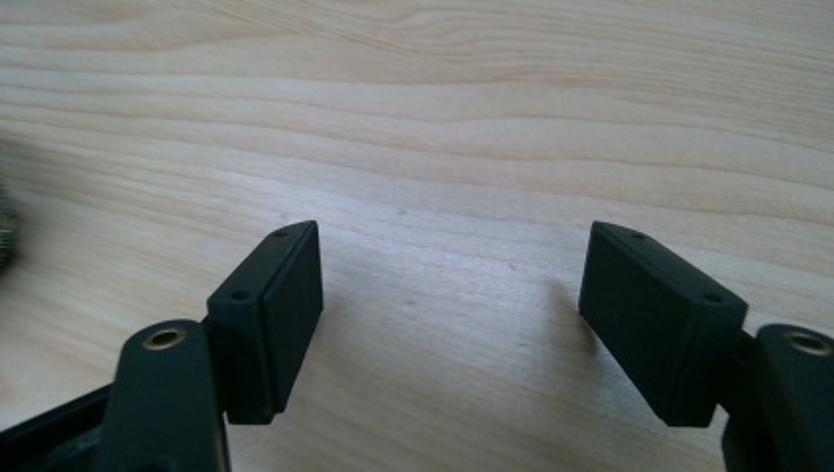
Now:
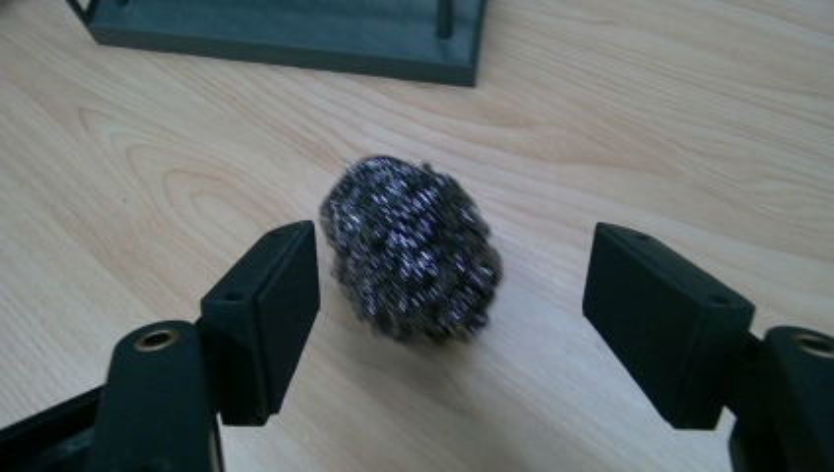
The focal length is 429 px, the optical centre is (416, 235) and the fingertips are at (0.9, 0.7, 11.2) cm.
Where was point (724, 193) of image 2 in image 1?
[370, 37]
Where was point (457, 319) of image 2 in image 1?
out of view
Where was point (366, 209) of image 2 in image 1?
out of view
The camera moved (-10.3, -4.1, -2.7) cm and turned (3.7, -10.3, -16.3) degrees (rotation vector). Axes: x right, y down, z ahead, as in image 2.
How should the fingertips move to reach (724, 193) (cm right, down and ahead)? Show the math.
In image 1: (370, 37)
Lens distortion: small
Without the rotation = (370, 37) rotated by (-3.7, 10.3, 16.3) degrees = (499, 74)
Shift in x = 499 - 724 = -225 px
Pixels from centre = 499 - 416 = 83 px
Depth = (focal length × move right - pixels from centre × move ahead) / shift = (429 × (-10.3) - 83 × (-2.7)) / (-225) = (-4418.7 - (-224.1)) / (-225) = -4194.6 / (-225) = 18.6 cm
Right of the camera ≈ 13.5 cm
Down from the camera ≈ -1.8 cm
From the fingertips = (right, down, depth) - fingertips = (13.5, -1.8, 18.6) - (0.9, 0.7, 11.2) = (12.6, -2.5, 7.4) cm
If I closed now, would that point be between the fingertips? no
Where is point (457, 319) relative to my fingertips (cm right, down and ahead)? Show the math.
In image 1: out of view, so can't triangulate
Estimated depth ≈ 12.7 cm
Right of the camera = (x - centre x) × depth / focal length = (457 - 416) × 12.7 / 429 = 1.2 cm
Down from the camera = (y - centre y) × depth / focal length = (319 - 235) × 12.7 / 429 = 2.5 cm
From the fingertips = (right, down, depth) - fingertips = (1.2, 2.5, 12.7) - (0.9, 0.7, 11.2) = (0.3, 1.8, 1.5) cm
If I closed now, would that point be between the fingertips? no
